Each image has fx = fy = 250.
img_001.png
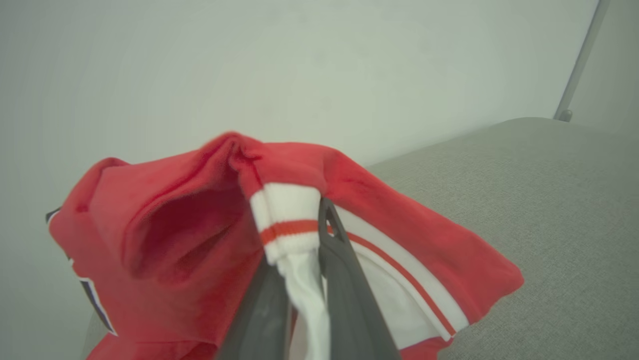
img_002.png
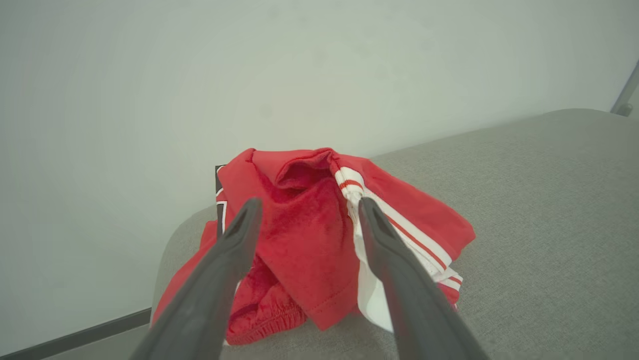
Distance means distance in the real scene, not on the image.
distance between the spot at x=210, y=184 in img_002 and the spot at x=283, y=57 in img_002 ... 25.7 cm.
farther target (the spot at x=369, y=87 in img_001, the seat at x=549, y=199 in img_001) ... The spot at x=369, y=87 in img_001.
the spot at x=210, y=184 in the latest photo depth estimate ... 45.8 cm.
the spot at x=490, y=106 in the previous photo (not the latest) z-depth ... 57.6 cm.
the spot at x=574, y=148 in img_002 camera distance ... 36.0 cm.
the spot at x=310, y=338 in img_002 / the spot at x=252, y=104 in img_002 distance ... 34.6 cm.
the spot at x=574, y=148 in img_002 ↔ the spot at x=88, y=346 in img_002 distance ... 104.5 cm.
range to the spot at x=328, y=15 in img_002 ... 34.9 cm.
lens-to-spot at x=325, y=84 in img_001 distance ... 39.4 cm.
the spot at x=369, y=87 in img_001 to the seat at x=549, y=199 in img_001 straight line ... 30.9 cm.
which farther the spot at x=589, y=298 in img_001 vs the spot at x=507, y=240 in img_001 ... The spot at x=507, y=240 in img_001.
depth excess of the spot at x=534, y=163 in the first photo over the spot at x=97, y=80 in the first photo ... 7.8 cm.
